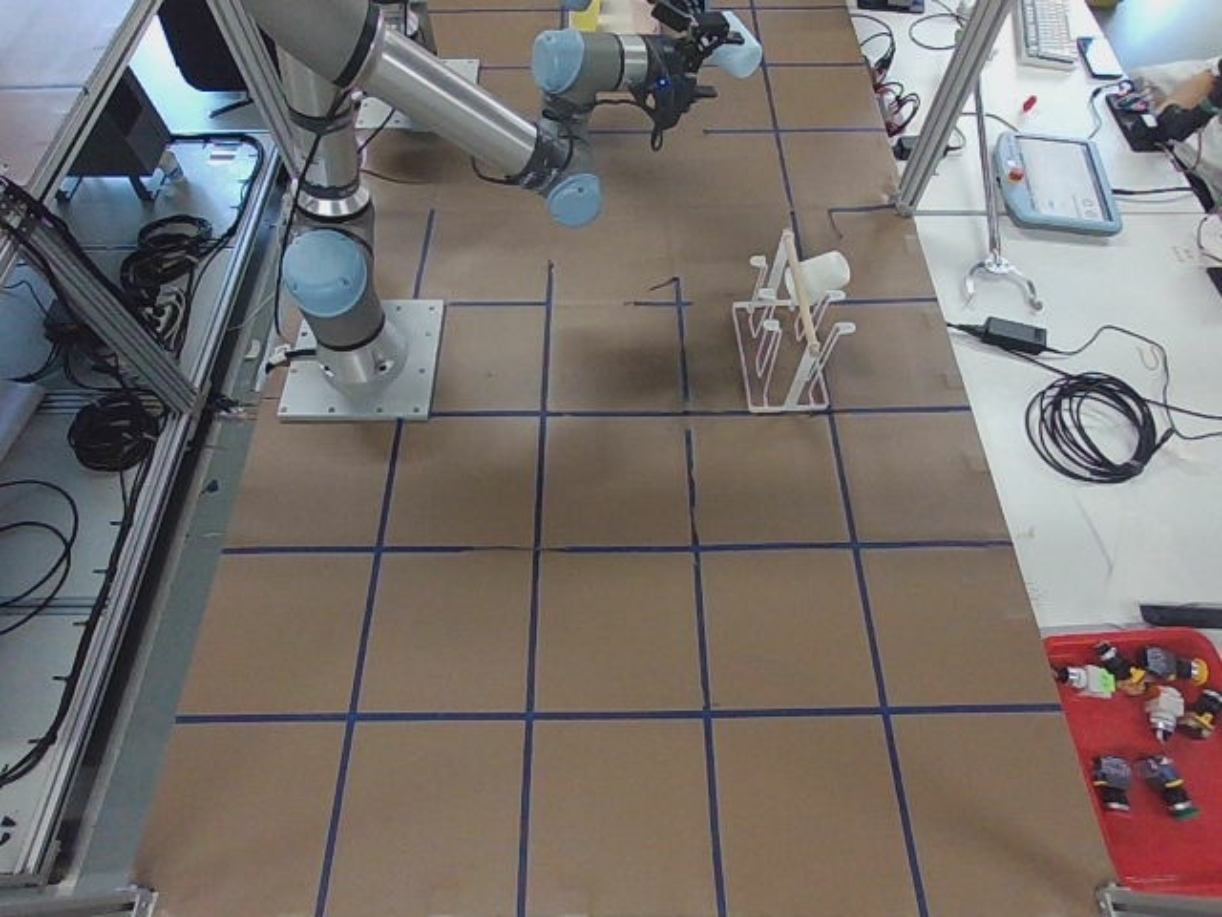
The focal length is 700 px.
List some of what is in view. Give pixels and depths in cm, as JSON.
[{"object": "metal reacher grabber tool", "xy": [995, 262], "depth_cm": 141.7}, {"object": "blue teach pendant", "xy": [1045, 182], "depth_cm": 152.1}, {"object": "white keyboard", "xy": [1043, 39], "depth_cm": 176.2}, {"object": "black power adapter", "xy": [1030, 339], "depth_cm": 132.3}, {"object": "red parts tray", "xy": [1144, 702], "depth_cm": 99.9}, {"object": "black smartphone", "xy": [1100, 63], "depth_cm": 180.4}]
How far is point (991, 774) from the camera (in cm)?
90.2
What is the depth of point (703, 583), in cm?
103.2
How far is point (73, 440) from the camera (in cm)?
188.8
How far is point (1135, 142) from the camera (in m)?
1.618
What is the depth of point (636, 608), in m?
1.015
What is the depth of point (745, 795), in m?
0.893
